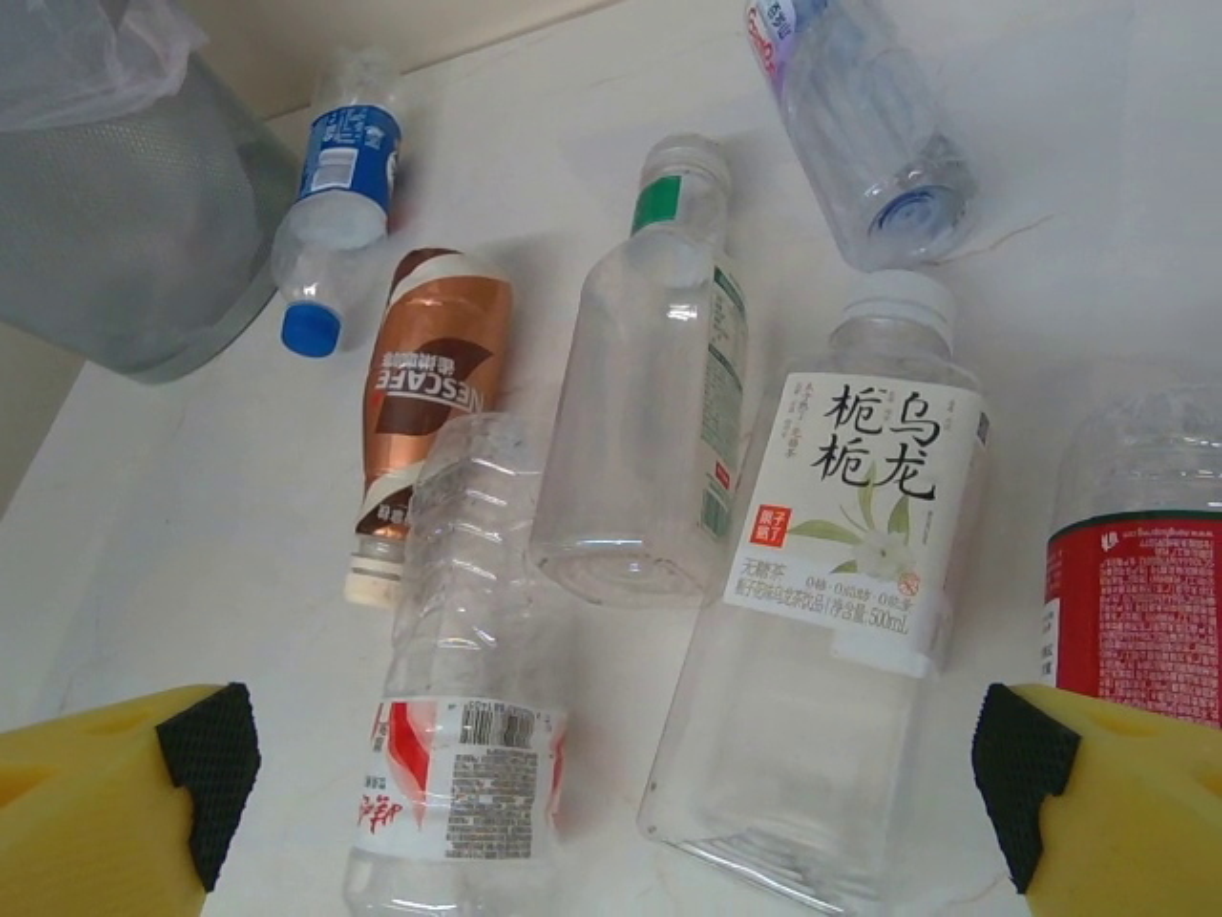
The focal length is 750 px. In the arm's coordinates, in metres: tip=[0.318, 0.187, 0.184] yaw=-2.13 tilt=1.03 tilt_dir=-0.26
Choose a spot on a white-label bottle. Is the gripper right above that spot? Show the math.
White-label bottle: at (858, 556)
Where the gripper would land: (862, 806)
Error right in the picture ≈ 0.018 m
Error up in the picture ≈ 0.061 m
Picture right, in the arm's axes = (cos(yaw), sin(yaw)) = (cos(-2.13), sin(-2.13)) = (-0.531, -0.848)
Picture up, in the arm's axes = (-sin(yaw), cos(yaw)) = (0.848, -0.531)
Move = error right * picture right + error up * picture up = 0.018 * (-0.531, -0.848) + 0.061 * (0.848, -0.531) = (0.042, -0.048) m
Target = tip + move = (0.318, 0.187) + (0.042, -0.048) = (0.360, 0.139) m
Distance to move = sqrt(0.042^2 + (-0.048)^2) = 0.064 m
Lined up (within 0.02 m)? 0.064 >= 0.02, so no
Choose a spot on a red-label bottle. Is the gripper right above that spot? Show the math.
Red-label bottle: at (1142, 593)
Where the gripper would land: (862, 806)
Error right in the picture ≈ 0.079 m
Error up in the picture ≈ 0.039 m
Picture right, in the arm's axes = (cos(yaw), sin(yaw)) = (cos(-2.13), sin(-2.13)) = (-0.531, -0.848)
Picture up, in the arm's axes = (-sin(yaw), cos(yaw)) = (0.848, -0.531)
Move = error right * picture right + error up * picture up = 0.079 * (-0.531, -0.848) + 0.039 * (0.848, -0.531) = (-0.009, -0.088) m
Target = tip + move = (0.318, 0.187) + (-0.009, -0.088) = (0.309, 0.099) m
Distance to move = sqrt((-0.009)^2 + (-0.088)^2) = 0.088 m
Lined up (within 0.02 m)? 0.088 >= 0.02, so no
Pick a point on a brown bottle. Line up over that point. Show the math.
Brown bottle: at (422, 402)
Where the gripper would land: (862, 806)
Error right in the picture ≈ -0.157 m
Error up in the picture ≈ 0.165 m
Picture right, in the arm's axes = (cos(yaw), sin(yaw)) = (cos(-2.13), sin(-2.13)) = (-0.531, -0.848)
Picture up, in the arm's axes = (-sin(yaw), cos(yaw)) = (0.848, -0.531)
Move = error right * picture right + error up * picture up = -0.157 * (-0.531, -0.848) + 0.165 * (0.848, -0.531) = (0.223, 0.046) m
Target = tip + move = (0.318, 0.187) + (0.223, 0.046) = (0.541, 0.233) m
Distance to move = sqrt(0.223^2 + 0.046^2) = 0.228 m
Lined up before moving (within 0.02 m)? 0.228 >= 0.02, so no
